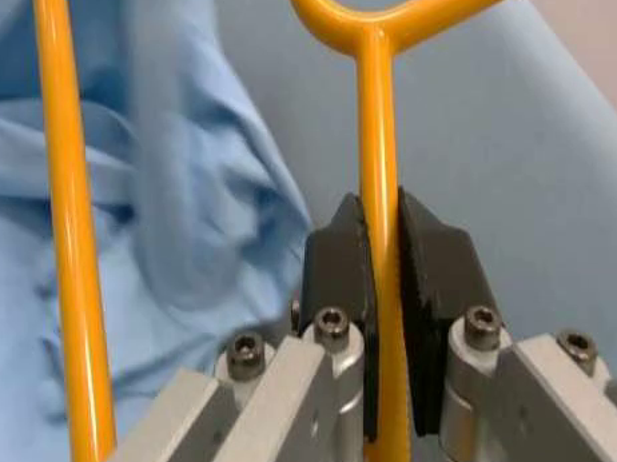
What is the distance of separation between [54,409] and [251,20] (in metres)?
0.58

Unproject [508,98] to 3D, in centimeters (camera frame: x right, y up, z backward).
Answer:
(25.2, 12.6, -52.8)

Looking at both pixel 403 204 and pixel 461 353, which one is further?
pixel 403 204

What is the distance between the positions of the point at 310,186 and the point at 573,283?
0.38 meters

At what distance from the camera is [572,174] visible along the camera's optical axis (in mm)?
498

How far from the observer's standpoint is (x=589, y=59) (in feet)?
1.90

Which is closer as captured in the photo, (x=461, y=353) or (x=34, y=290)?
(x=461, y=353)

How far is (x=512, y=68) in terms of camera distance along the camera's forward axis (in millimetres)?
523

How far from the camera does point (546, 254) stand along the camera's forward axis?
520mm

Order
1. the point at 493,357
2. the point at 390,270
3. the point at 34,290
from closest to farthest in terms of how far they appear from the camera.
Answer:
the point at 493,357 → the point at 390,270 → the point at 34,290

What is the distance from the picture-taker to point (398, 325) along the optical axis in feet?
0.38

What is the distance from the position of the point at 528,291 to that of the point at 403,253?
495mm

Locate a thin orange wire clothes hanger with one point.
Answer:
[377, 131]

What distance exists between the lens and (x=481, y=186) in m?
0.56

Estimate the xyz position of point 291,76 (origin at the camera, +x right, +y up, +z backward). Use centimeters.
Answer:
(-2.6, 18.5, -69.4)

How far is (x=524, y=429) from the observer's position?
0.237ft

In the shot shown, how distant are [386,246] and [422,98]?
503 millimetres

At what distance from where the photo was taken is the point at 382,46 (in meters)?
0.14
